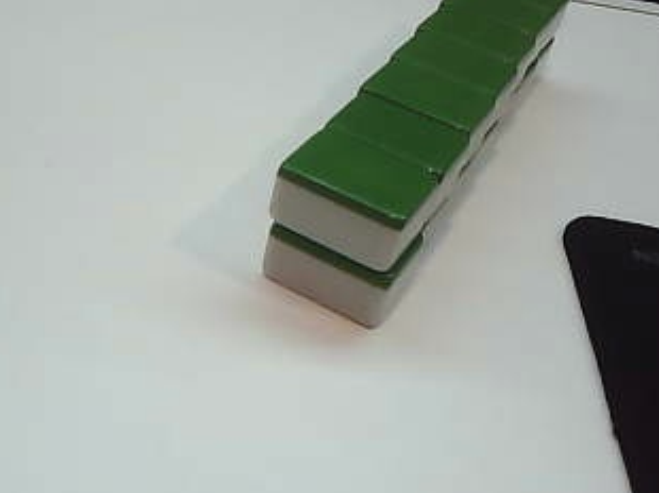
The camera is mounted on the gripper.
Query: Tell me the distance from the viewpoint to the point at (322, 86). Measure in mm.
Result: 441 millimetres
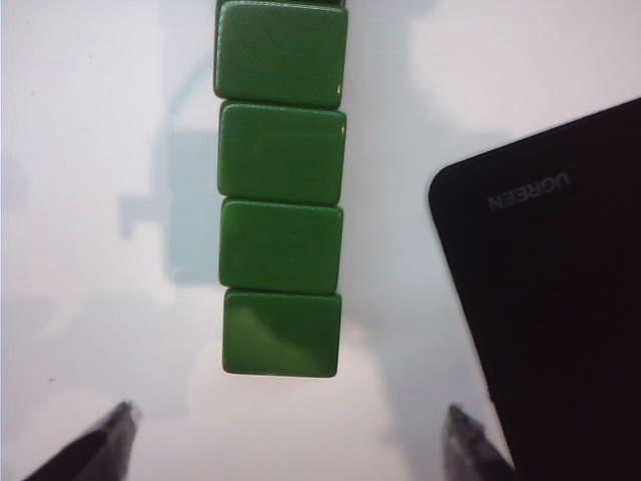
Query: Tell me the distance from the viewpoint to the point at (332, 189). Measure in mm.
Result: 160 millimetres
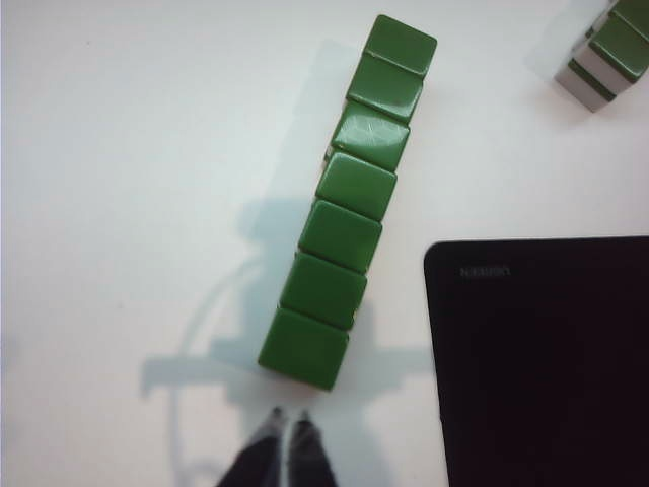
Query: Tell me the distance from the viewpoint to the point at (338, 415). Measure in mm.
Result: 290 millimetres
